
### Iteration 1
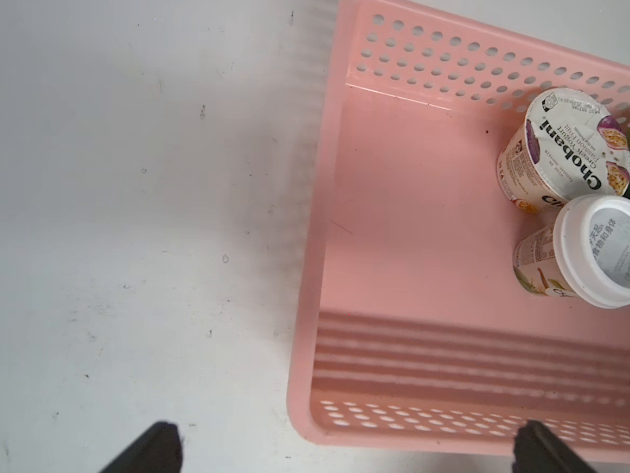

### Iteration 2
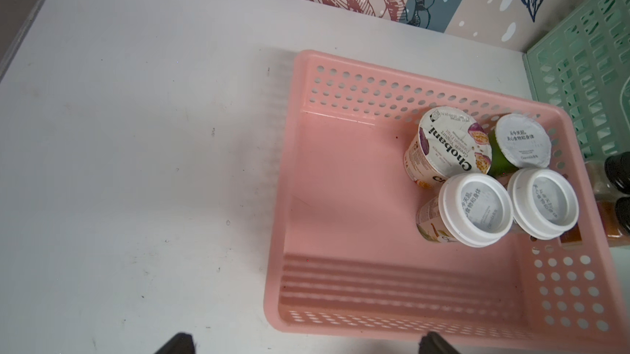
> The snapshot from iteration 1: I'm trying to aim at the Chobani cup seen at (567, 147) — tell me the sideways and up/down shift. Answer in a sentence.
To center the Chobani cup seen at (567, 147) on the tool axis, the gripper moves 16.7 cm right and 1.4 cm up.
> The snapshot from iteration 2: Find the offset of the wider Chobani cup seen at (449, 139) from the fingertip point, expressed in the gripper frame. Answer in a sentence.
I can touch the wider Chobani cup seen at (449, 139) with my fingertips by moving 16.8 cm right, 1.9 cm up and 22.9 cm forward.

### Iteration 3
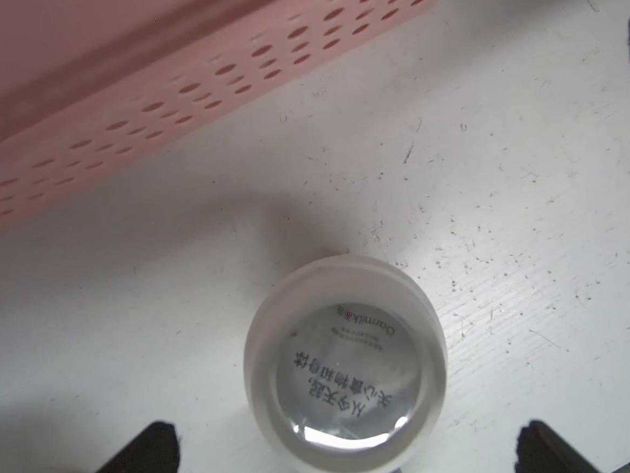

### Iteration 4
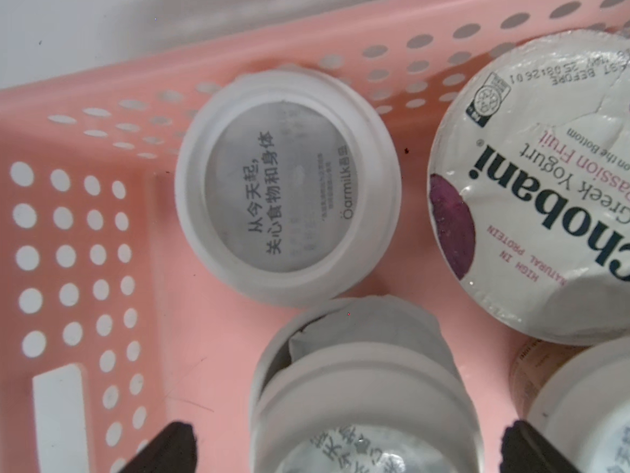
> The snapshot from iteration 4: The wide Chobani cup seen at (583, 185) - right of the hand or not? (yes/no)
Yes.

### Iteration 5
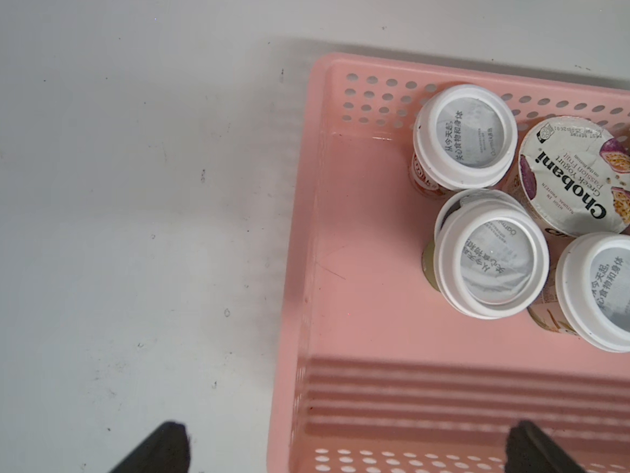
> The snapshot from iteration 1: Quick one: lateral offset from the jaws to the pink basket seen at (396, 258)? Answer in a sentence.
The horizontal offset in the image from the tool tip to the pink basket seen at (396, 258) is 3.7 cm right.
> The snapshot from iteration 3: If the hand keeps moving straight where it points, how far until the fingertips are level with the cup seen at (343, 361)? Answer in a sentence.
Ignoring sideways offset, the cup seen at (343, 361) is ahead of the fingertips along the gripper's pointing direction by 2.5 cm.
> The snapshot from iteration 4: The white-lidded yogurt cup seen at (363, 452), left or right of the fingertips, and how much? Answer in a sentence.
Compared with the fingertips, the white-lidded yogurt cup seen at (363, 452) sits off to the side by 0.4 cm right.
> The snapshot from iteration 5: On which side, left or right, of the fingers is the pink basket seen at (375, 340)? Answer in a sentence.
The lateral correction needed for the pink basket seen at (375, 340) is to the right.
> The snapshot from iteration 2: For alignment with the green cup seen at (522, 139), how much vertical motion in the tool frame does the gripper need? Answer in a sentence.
The up/down offset of the green cup seen at (522, 139) from the tool axis, in the tool frame, is 1.8 cm up.
